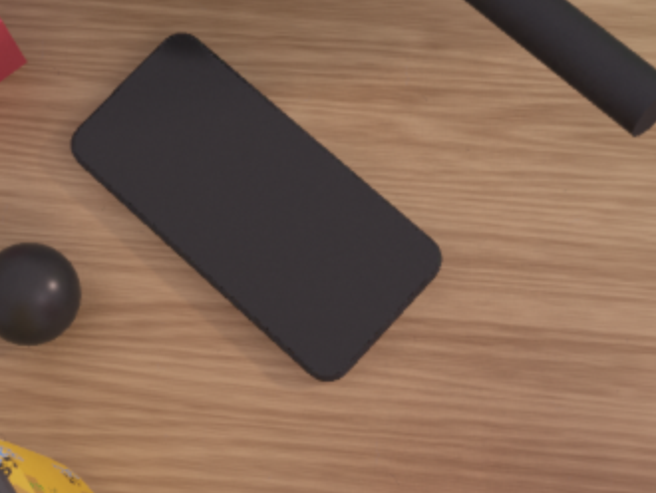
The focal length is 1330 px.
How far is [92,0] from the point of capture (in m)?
0.59

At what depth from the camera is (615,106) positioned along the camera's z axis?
0.46m

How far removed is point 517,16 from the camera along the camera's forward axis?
1.539 feet

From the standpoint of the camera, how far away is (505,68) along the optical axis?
22.99 inches

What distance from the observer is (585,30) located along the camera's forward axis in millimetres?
461

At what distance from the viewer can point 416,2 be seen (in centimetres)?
59.1

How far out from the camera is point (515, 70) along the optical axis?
1.915 feet

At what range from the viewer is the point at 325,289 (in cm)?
55.4
